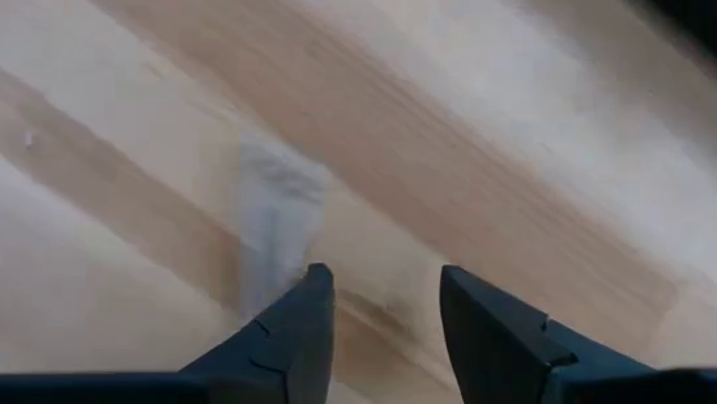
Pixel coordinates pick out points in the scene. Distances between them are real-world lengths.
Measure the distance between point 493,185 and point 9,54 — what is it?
129 mm

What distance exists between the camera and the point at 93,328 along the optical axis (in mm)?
104

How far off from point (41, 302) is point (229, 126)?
64 mm

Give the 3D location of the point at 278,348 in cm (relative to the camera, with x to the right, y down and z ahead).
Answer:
(-1.2, 2.2, 6.3)

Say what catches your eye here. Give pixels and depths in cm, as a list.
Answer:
- blurred grey crayon (276, 224): 11.2 cm

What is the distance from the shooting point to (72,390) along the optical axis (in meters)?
0.033

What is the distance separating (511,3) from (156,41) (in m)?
0.098

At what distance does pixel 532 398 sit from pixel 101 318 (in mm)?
100

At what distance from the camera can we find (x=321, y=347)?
0.084 metres

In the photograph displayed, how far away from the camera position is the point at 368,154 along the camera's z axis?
0.381ft

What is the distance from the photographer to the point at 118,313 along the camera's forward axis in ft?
0.345

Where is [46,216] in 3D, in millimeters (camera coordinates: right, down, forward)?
(-78, 4, 103)

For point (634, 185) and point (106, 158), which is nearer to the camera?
point (106, 158)

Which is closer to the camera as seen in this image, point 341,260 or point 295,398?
point 295,398

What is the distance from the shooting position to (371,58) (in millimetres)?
117

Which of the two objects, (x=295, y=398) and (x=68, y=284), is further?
(x=68, y=284)

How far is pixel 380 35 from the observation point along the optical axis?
0.384ft

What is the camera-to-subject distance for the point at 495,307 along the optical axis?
0.079 meters
